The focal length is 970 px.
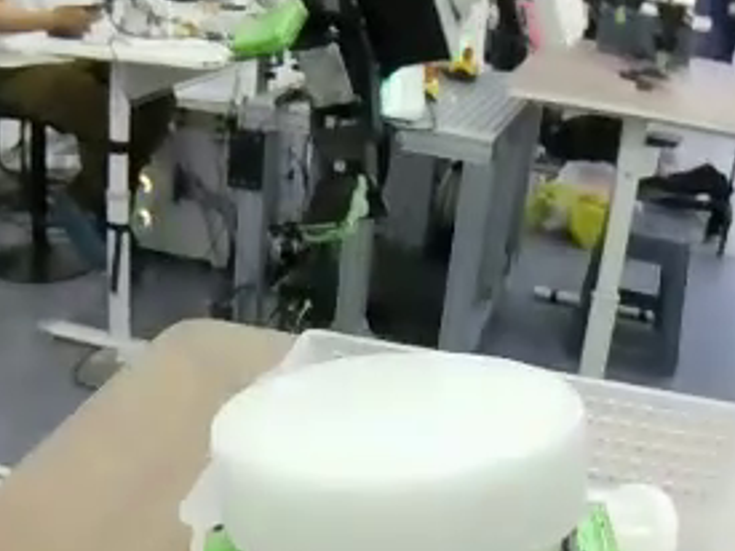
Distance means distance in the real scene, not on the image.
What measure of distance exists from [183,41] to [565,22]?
2.003m

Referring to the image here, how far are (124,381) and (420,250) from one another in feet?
7.501

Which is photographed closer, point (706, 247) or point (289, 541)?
point (289, 541)

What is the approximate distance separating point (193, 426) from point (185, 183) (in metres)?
2.674

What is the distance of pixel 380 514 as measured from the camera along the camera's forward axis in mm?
113

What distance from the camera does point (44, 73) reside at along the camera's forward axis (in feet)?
8.722

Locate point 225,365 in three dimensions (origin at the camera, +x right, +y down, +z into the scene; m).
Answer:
(-0.105, 0.065, 0.709)

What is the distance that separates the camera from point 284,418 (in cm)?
12.9

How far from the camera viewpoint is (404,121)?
7.106 feet

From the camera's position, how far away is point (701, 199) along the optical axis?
3712 mm

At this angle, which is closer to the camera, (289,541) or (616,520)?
(289,541)

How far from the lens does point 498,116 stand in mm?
2340

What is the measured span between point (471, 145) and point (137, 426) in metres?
1.592

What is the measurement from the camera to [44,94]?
2650 millimetres

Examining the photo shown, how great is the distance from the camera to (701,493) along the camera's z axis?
1.817 ft

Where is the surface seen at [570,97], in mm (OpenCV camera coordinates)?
(426, -380, 2001)

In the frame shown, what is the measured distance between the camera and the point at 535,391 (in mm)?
134

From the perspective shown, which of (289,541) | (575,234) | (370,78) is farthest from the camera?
(575,234)

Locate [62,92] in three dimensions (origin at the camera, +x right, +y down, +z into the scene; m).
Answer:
(-0.857, -0.524, 2.620)

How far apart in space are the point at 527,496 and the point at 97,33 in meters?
2.477

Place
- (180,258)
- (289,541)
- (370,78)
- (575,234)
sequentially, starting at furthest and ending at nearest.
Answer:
1. (575,234)
2. (180,258)
3. (370,78)
4. (289,541)

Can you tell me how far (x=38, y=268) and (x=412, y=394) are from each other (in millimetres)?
3079
